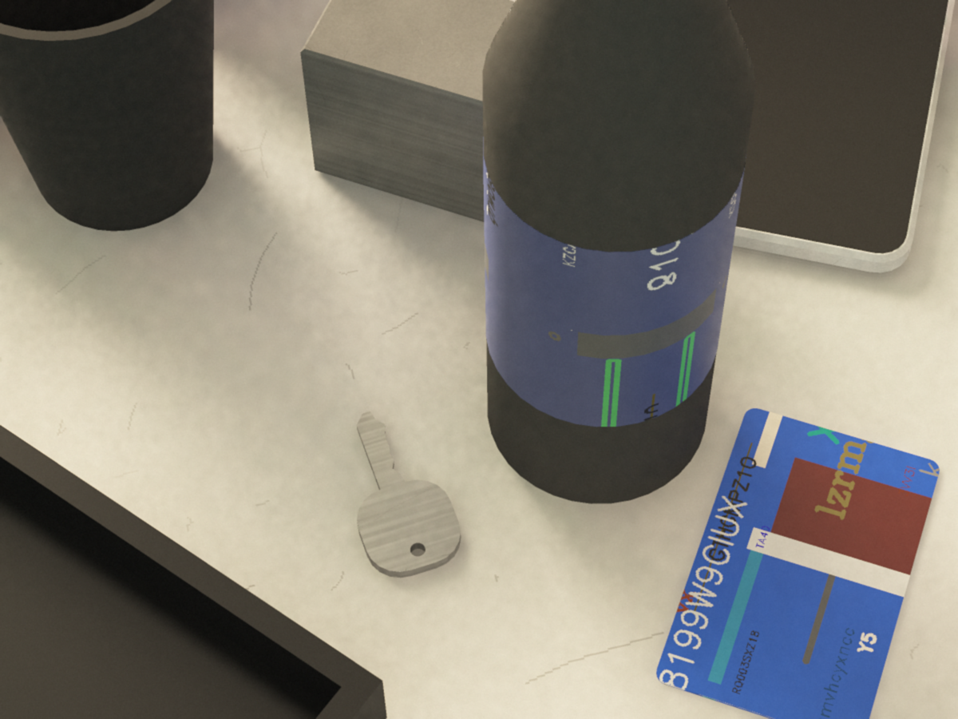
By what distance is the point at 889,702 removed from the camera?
0.544 m

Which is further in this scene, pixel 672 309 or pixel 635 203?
pixel 672 309

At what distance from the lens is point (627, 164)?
45.5 centimetres

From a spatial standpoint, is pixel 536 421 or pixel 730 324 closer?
pixel 536 421

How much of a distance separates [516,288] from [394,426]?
94 mm

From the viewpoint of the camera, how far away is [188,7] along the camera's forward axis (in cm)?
55.5

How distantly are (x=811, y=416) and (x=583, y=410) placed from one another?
0.084m

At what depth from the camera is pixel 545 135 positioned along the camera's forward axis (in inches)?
18.00

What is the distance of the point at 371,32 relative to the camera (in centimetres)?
59.4

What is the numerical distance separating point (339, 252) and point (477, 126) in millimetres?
60

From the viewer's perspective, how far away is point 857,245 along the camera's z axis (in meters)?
0.610

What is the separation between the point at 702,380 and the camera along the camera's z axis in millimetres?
547

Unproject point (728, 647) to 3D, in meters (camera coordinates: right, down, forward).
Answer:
(0.064, 0.073, 0.551)

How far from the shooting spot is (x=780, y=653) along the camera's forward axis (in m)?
0.550

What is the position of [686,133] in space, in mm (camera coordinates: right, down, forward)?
(44, -47, 455)

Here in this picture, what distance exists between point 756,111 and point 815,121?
0.057 ft
